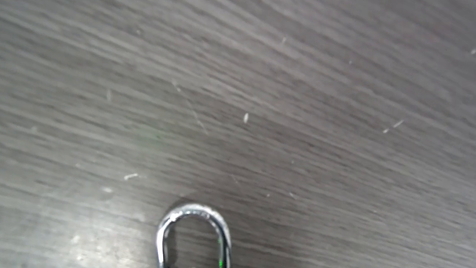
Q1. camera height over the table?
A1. 8.6 centimeters.

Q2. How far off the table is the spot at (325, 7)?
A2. 0.0 centimeters.

